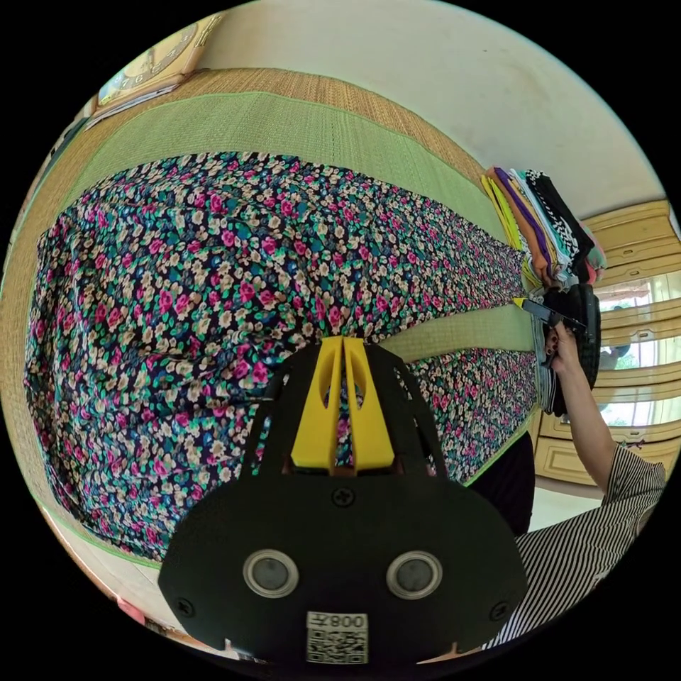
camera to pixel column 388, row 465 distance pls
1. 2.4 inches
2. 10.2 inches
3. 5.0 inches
1
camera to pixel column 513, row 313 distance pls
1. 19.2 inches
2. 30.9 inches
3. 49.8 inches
1
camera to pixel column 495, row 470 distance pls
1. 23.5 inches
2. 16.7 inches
2
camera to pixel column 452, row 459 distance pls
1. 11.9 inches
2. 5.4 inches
1
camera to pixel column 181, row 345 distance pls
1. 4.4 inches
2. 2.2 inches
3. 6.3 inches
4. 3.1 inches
3
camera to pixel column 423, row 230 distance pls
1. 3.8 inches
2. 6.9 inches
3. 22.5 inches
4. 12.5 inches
4
